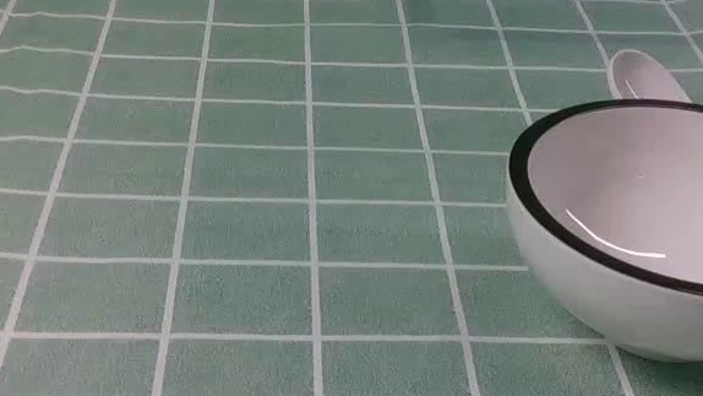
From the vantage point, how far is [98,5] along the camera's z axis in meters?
0.554

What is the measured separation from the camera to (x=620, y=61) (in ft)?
1.659

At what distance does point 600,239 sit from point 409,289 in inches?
2.61

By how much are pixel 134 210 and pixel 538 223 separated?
0.161m

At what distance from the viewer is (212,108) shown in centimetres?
47.4

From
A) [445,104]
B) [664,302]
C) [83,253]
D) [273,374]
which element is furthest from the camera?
[445,104]

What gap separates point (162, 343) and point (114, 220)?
2.80 inches

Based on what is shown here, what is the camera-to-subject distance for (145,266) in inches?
14.95

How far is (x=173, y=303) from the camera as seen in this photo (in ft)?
1.194

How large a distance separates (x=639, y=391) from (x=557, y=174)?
0.246 ft

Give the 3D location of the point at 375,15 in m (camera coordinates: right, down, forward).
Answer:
(0.012, -0.092, 0.562)

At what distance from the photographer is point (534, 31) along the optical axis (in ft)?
1.830

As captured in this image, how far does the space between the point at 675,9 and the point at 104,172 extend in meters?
0.324

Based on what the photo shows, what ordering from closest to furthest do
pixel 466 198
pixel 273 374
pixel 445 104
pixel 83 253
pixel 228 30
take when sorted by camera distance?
pixel 273 374 → pixel 83 253 → pixel 466 198 → pixel 445 104 → pixel 228 30

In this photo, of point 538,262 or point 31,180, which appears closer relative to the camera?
point 538,262

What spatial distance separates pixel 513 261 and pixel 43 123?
0.201 metres

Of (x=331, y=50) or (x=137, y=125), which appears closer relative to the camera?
(x=137, y=125)

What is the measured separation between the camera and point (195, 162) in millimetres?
437

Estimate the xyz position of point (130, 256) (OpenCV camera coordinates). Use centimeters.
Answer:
(-7.6, 2.0, 38.3)

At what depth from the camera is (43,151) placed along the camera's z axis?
438mm

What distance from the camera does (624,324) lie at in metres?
0.315

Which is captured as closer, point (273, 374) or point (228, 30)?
point (273, 374)

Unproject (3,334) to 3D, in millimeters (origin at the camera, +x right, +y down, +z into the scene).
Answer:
(-108, 42, 347)
